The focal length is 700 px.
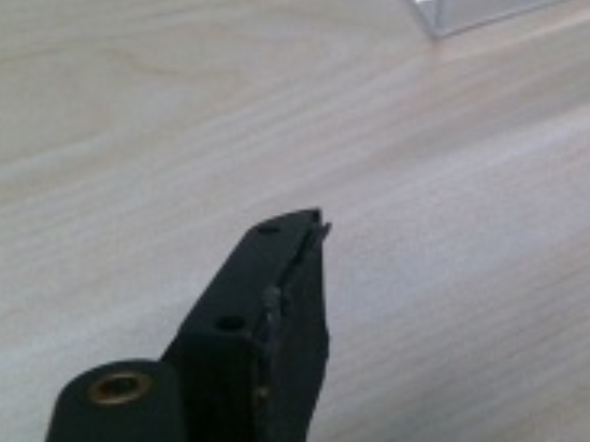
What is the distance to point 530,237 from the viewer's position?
145 millimetres

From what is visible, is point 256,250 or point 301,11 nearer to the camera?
point 256,250

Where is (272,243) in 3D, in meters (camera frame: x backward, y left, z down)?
(-0.091, 0.002, 0.003)

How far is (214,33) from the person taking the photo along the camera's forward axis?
0.181 meters

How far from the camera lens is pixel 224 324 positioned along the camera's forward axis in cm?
7.5

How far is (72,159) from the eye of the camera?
163 mm

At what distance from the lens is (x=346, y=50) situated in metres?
0.176

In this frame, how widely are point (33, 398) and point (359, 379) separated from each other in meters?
0.059

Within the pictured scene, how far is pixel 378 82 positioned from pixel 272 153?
0.032 meters

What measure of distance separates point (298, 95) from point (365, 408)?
0.077m

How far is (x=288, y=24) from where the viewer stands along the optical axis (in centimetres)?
18.1

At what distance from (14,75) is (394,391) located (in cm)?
11.5

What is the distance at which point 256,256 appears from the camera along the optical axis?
8.8 cm

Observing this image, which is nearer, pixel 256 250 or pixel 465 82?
pixel 256 250

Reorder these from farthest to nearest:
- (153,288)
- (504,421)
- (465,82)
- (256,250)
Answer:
1. (465,82)
2. (153,288)
3. (504,421)
4. (256,250)

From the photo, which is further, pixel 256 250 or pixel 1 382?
pixel 1 382

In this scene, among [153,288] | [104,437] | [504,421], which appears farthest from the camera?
[153,288]

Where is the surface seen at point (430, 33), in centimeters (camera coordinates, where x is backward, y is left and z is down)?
(-17.7, -3.5, -4.8)

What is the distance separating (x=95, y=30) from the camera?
183 mm

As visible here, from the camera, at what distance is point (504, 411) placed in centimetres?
12.6

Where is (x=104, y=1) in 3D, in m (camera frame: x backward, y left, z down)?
(-0.188, 0.046, -0.055)

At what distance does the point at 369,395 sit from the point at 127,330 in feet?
0.157

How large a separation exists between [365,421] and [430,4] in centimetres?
11.0
